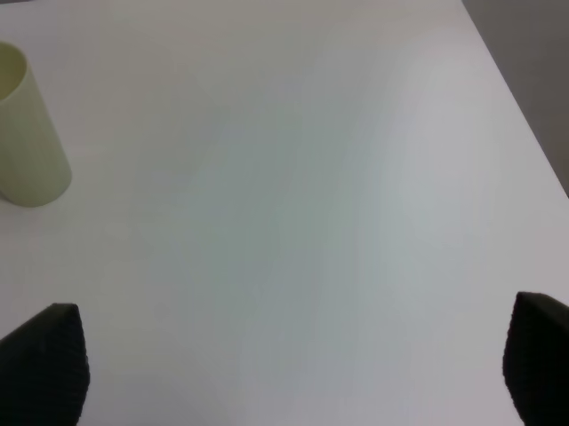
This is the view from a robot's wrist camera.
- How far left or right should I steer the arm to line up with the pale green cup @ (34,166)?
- 180 mm to the left
